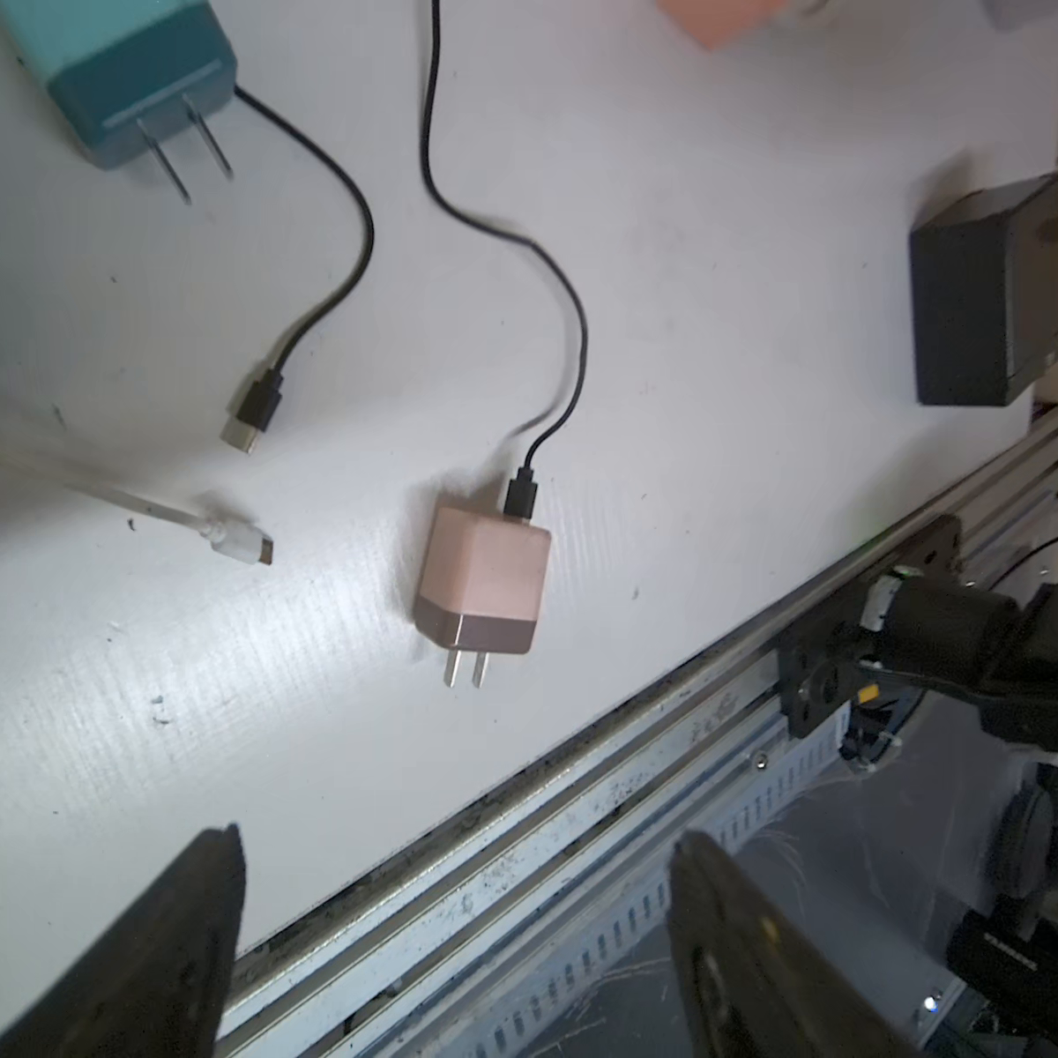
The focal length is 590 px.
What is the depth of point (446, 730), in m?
0.238
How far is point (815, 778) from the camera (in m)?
0.387
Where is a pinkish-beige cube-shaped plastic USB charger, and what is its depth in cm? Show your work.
Location: (485, 563)
Edge pixels: (420, 588), (538, 615)
Span in pixels = sqrt((538 - 420)^2 + (615 - 588)^2) = 121 px
True span: about 4.6 cm
Depth = focal length * true span / span in pixels = 590 * 4.6 / 121 = 22.4 cm
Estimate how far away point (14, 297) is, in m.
0.148
